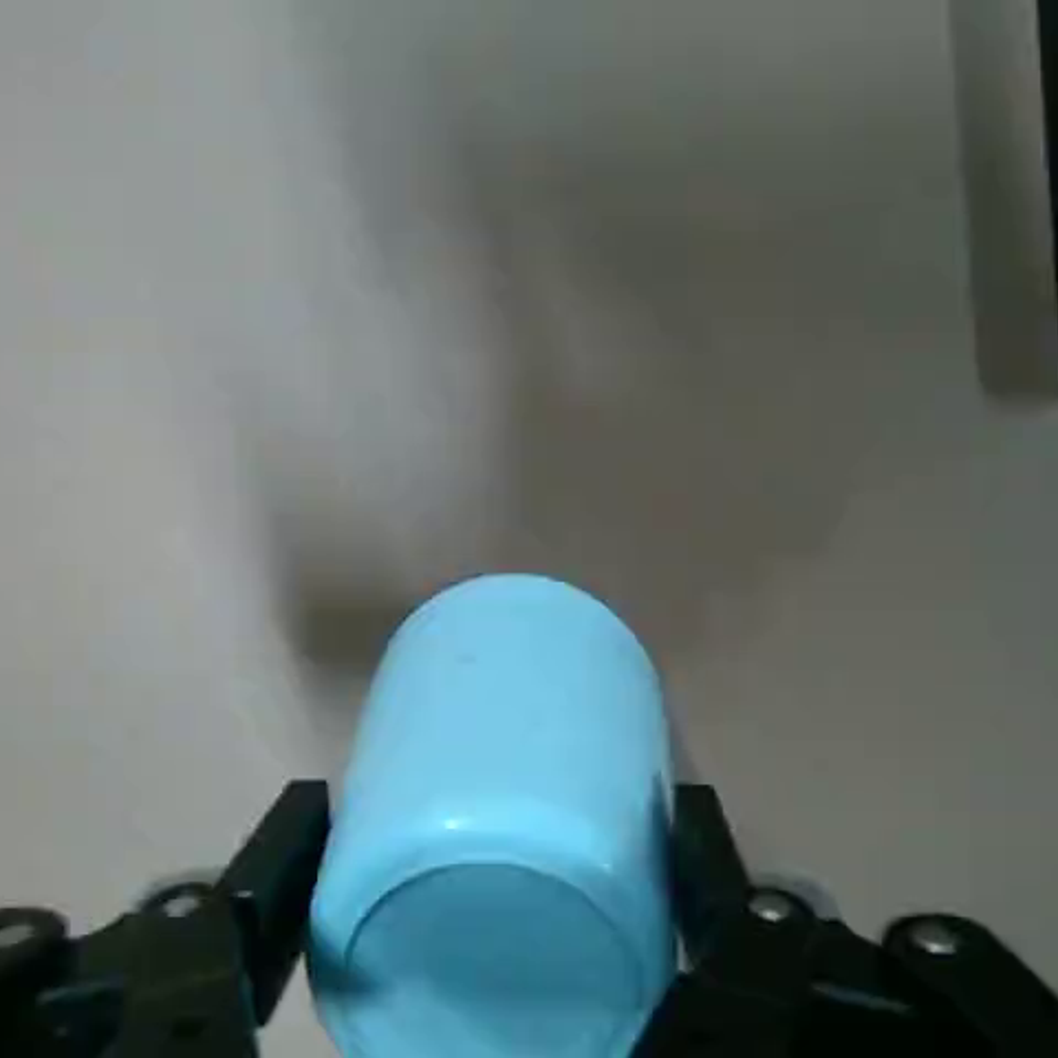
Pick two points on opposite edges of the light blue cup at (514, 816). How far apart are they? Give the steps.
Real span ≈ 5.1 cm
Edges: (336, 816), (668, 816)
Apparent span = 668 − 336 = 332 px
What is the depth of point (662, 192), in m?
0.18
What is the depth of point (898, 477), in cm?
18.9
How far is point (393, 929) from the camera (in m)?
0.12
